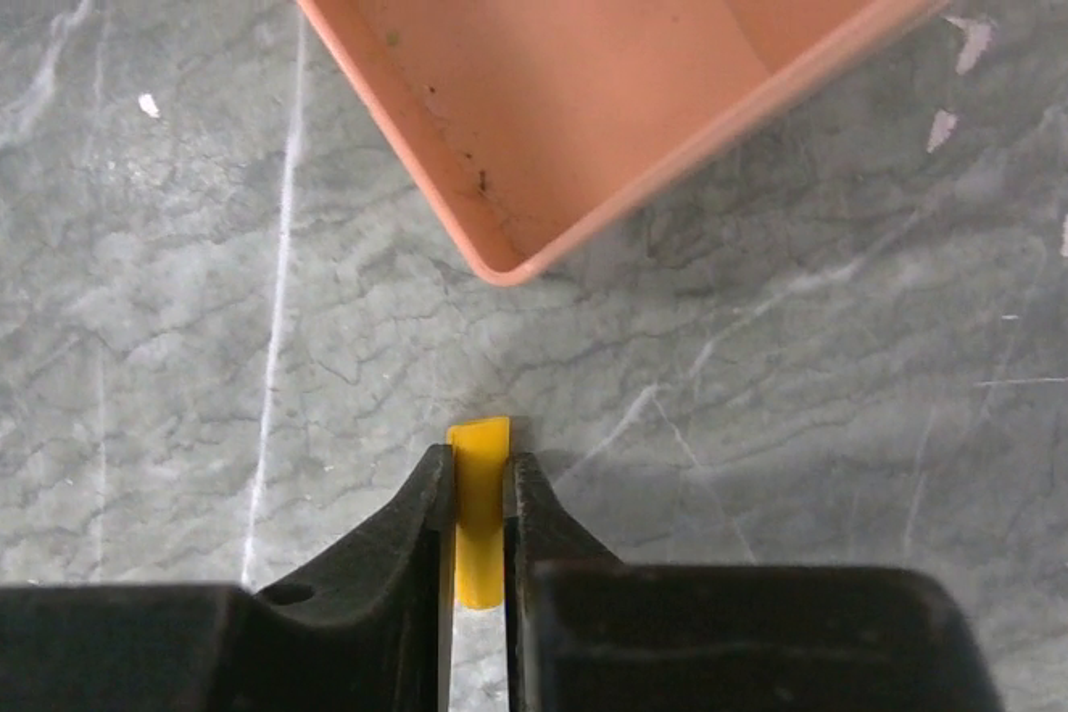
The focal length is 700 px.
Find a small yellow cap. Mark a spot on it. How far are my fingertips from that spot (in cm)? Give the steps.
Where the fingertips would meet: pixel (488, 471), depth ≈ 14.9 cm
Small yellow cap: pixel (477, 540), depth ≈ 14.9 cm
Ahead = object depth - fingertip depth = 14.9 - 14.9 = 0.0 cm
Right of the fingertips ≈ -0.2 cm
Down from the fingertips ≈ 1.5 cm
Distance = √(ahead² + right² + down²) = √(0.0² + (-0.2)² + 1.5²) = 1.5 cm
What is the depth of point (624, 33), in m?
0.133
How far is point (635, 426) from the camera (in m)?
0.149
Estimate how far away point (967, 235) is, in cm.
13.3
